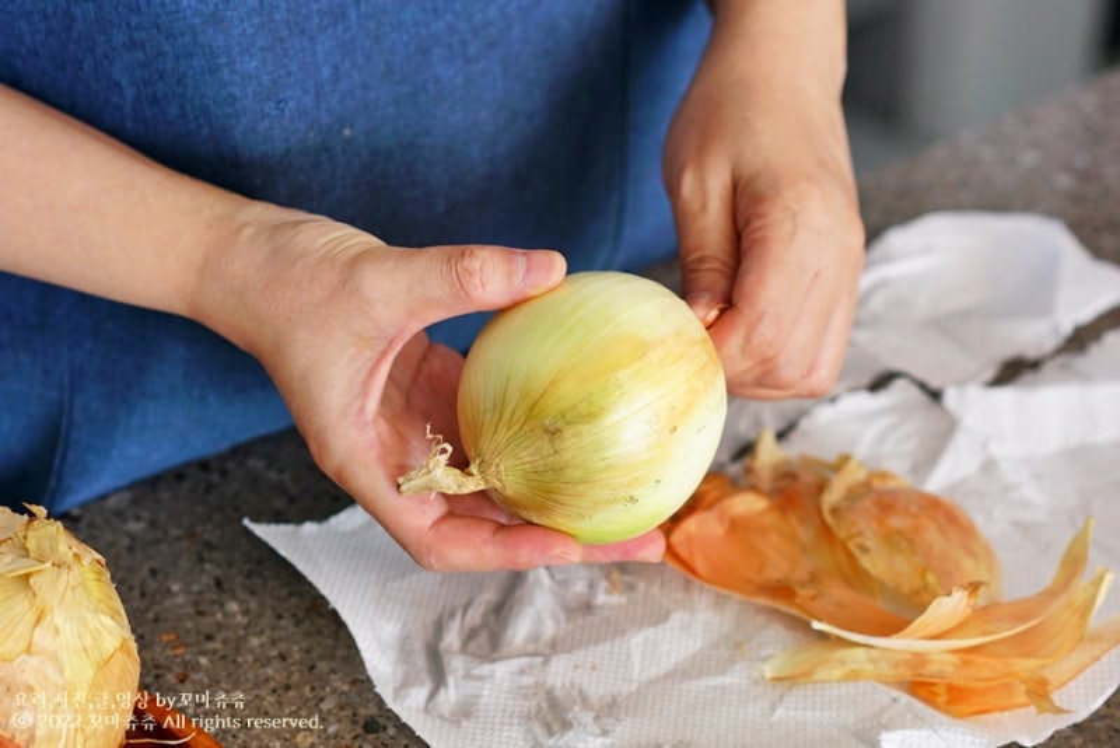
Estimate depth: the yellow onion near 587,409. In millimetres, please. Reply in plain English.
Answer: 569 millimetres from the camera.
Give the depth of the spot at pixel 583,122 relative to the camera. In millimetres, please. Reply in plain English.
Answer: About 802 millimetres.
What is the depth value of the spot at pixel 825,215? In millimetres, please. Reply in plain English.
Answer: Looks like 677 millimetres.
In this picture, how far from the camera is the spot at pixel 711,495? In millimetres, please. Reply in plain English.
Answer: The depth is 697 millimetres.
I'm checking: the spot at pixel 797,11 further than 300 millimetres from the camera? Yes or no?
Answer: Yes
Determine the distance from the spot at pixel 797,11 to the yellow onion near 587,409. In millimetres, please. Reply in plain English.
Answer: That's roughly 245 millimetres.
